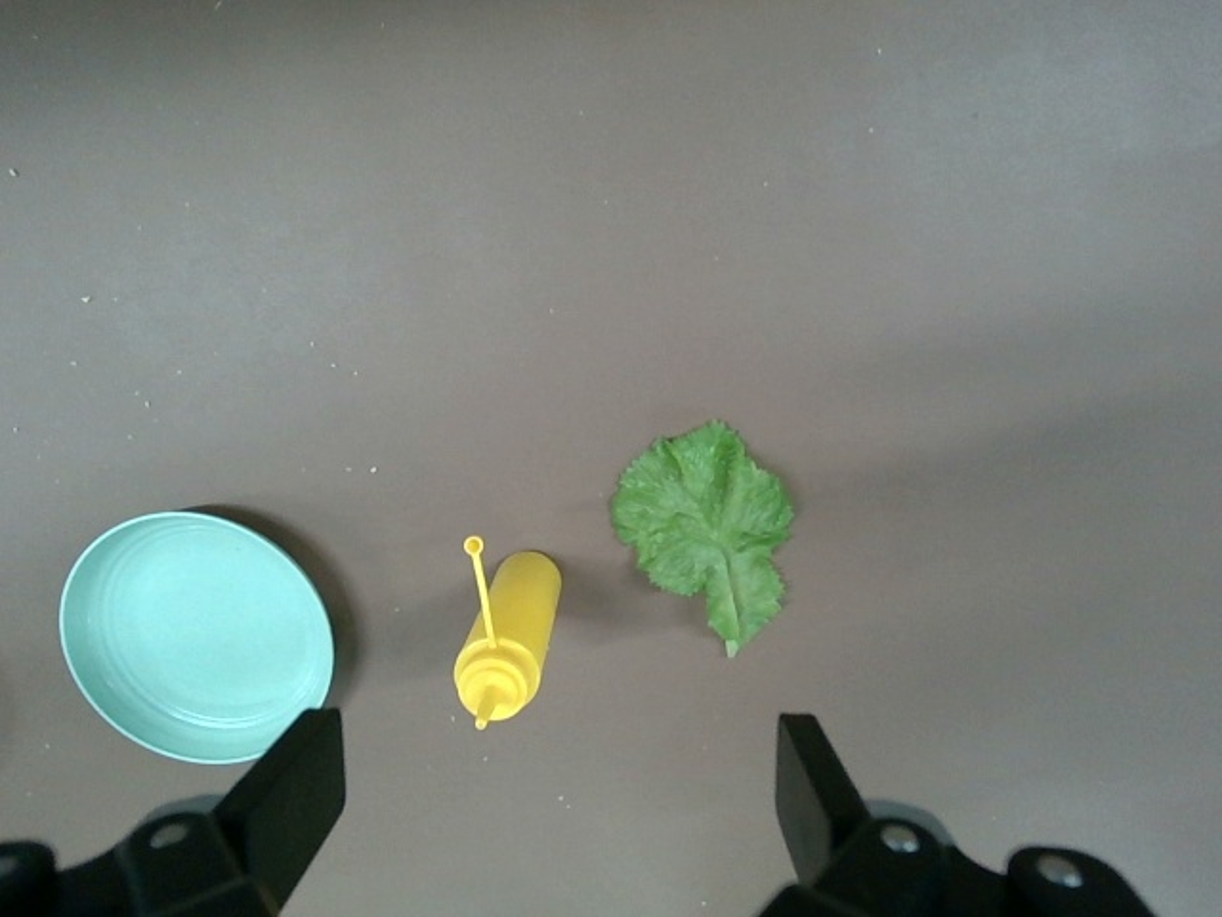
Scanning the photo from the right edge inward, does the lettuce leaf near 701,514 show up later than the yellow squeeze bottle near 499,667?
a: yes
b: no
b
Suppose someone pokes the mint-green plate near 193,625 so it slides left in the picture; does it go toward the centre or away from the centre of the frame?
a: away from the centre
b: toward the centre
a
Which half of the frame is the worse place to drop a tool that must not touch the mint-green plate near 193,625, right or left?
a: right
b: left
b
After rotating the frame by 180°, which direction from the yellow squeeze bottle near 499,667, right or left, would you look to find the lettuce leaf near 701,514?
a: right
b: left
b
